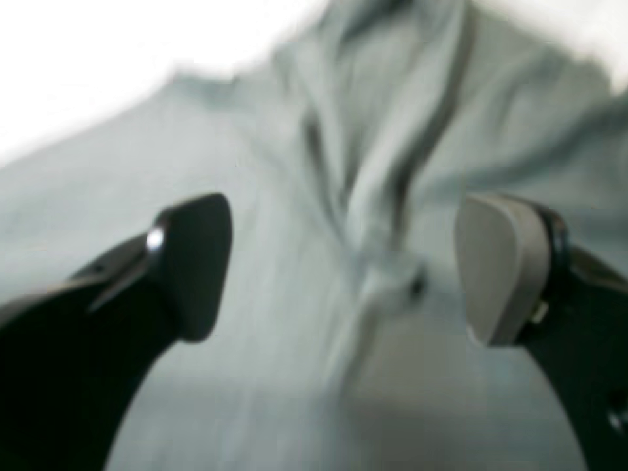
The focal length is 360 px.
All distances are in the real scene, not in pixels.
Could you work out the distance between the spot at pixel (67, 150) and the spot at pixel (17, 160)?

3.4 cm

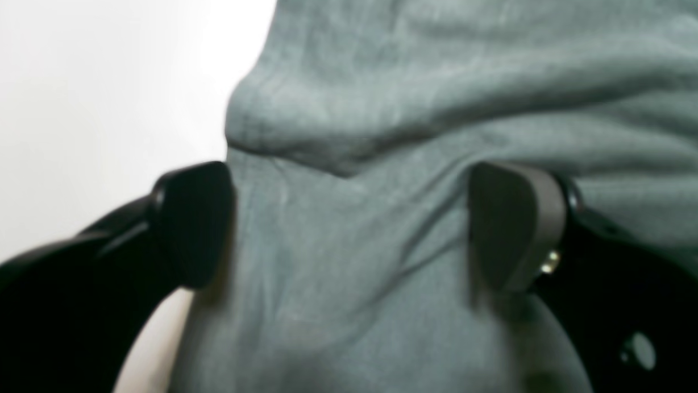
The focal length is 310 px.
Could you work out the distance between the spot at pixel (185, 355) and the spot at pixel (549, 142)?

13.7 cm

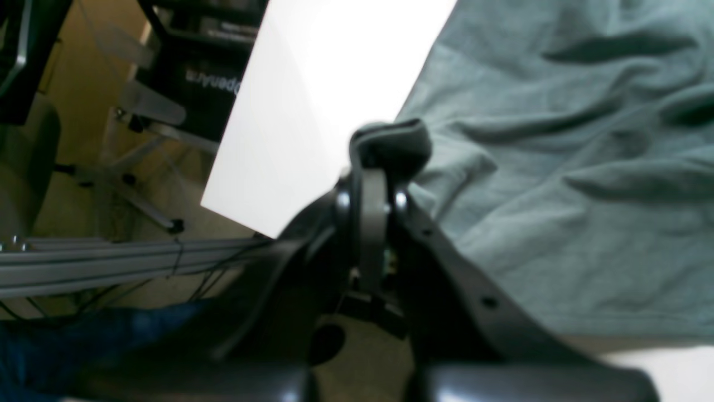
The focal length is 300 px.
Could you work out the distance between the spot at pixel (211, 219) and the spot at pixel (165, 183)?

31.1 cm

